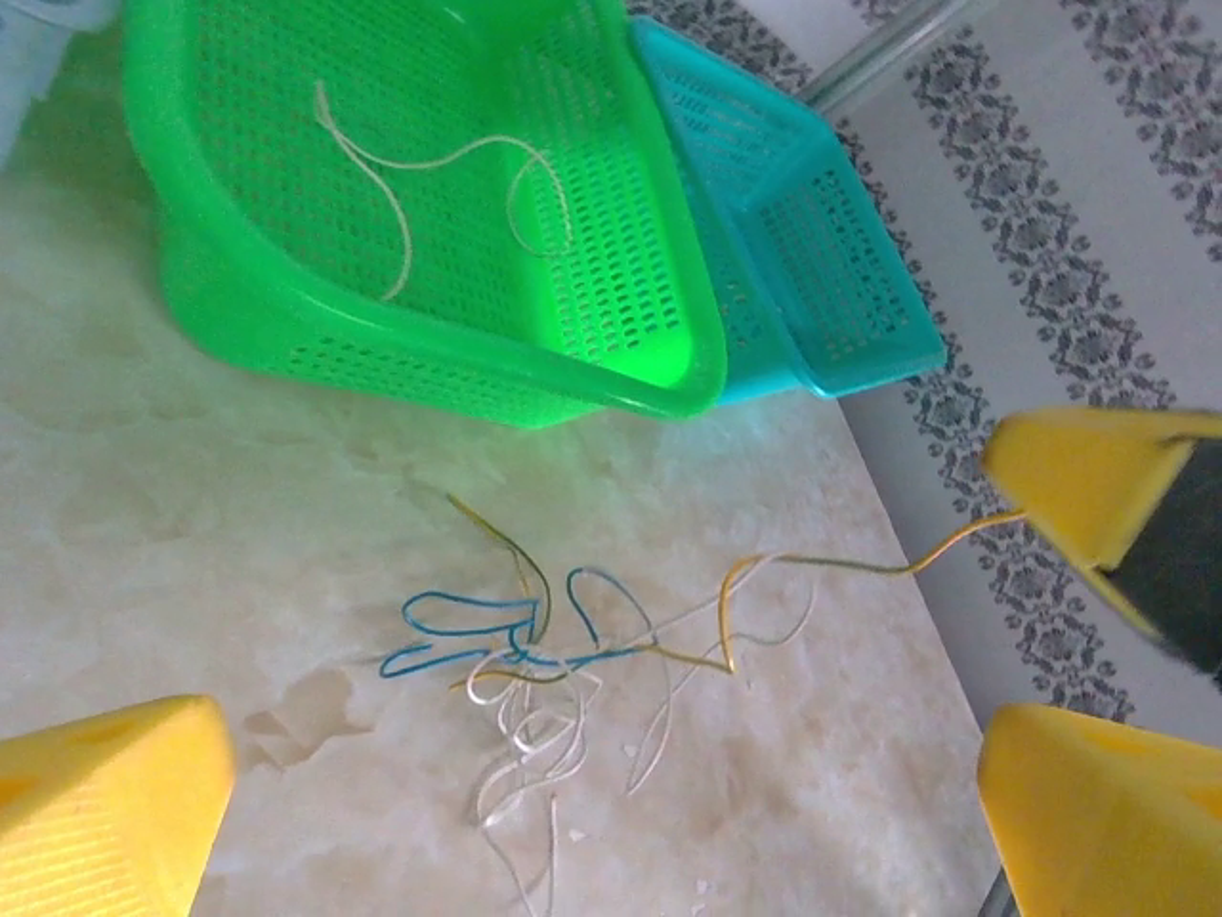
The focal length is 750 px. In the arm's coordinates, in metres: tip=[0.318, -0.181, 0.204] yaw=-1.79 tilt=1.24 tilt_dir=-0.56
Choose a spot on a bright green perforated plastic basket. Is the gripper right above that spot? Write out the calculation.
Bright green perforated plastic basket: pixel (302, 314)
Where the gripper would land: (109, 882)
Offset right in the picture: about -0.027 m, ignoring height (the point only appears right of the landing spot because of the viewpoint)
Offset up in the picture: about 0.129 m
Picture right, in the arm's axes = (cos(yaw), sin(yaw)) = (cos(-1.79), sin(-1.79)) = (-0.217, -0.976)
Picture up, in the arm's axes = (-sin(yaw), cos(yaw)) = (0.976, -0.217)
Move = offset right * picture right + offset up * picture up = -0.027 * (-0.217, -0.976) + 0.129 * (0.976, -0.217) = (0.132, -0.002) m
New position = tip + move = (0.318, -0.181) + (0.132, -0.002) = (0.450, -0.183) m
Distance to move = sqrt(0.132^2 + (-0.002)^2) = 0.132 m
Lined up (within 0.02 m)? 0.132 >= 0.02, so no
